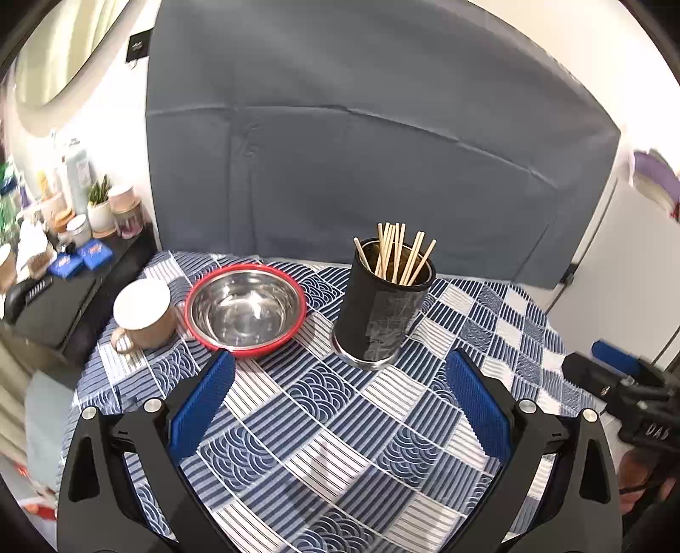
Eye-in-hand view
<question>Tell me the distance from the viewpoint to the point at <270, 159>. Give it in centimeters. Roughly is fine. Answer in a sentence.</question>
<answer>Seen from the camera, the point at <270, 159> lies at a depth of 41 cm.</answer>
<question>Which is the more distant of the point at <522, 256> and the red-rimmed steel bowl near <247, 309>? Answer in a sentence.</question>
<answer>Comparing how far the point at <522, 256> and the red-rimmed steel bowl near <247, 309> are from the camera, the farther is the point at <522, 256>.</answer>
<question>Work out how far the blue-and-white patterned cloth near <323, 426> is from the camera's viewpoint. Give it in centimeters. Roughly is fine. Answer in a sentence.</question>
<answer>The camera is separated from the blue-and-white patterned cloth near <323, 426> by 29 cm.</answer>
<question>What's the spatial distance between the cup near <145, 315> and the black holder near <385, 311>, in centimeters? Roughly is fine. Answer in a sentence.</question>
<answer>The black holder near <385, 311> lies at a distance from the cup near <145, 315> of about 33 cm.</answer>
